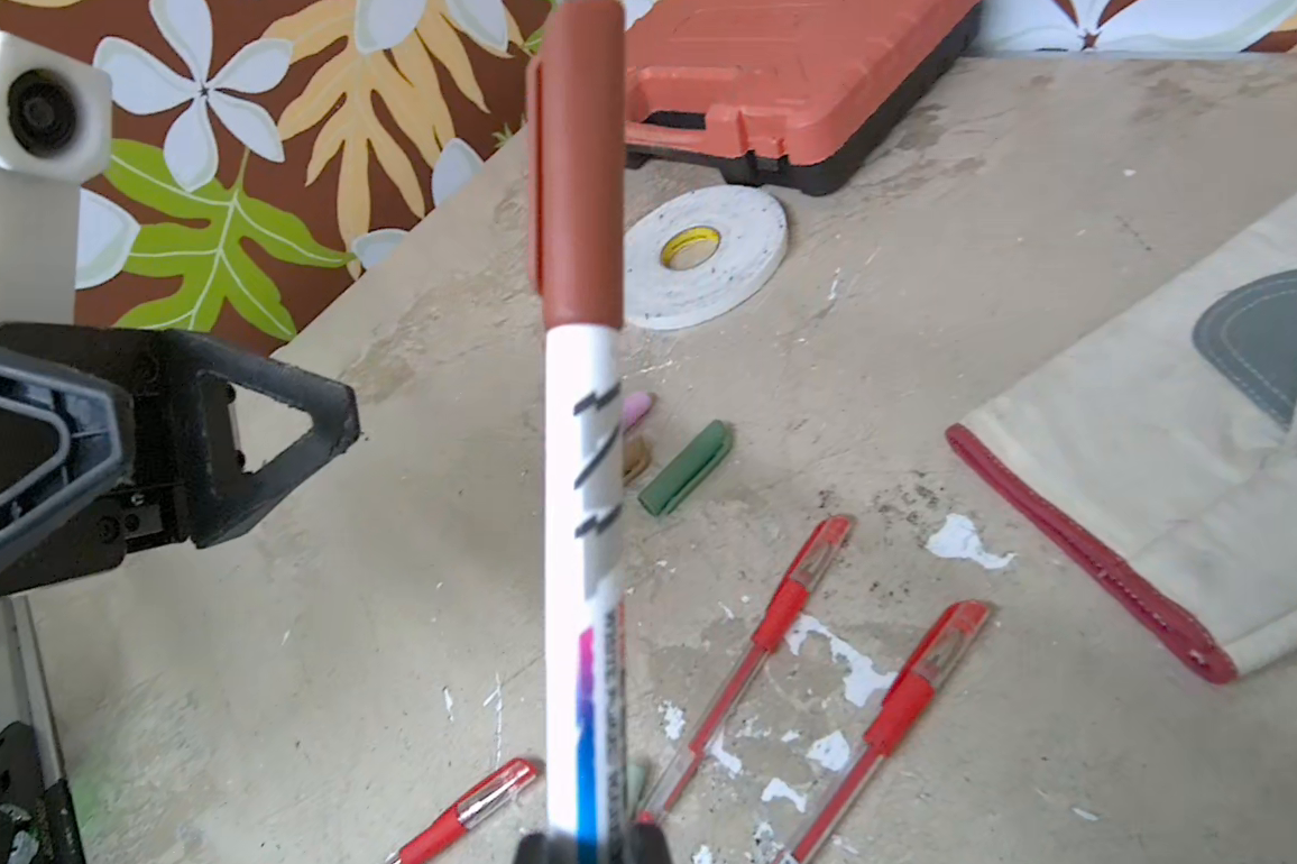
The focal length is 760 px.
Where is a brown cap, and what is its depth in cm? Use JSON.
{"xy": [577, 75], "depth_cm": 9.9}
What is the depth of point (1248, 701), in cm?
23.6
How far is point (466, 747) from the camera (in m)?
0.34
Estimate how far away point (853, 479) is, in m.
0.34
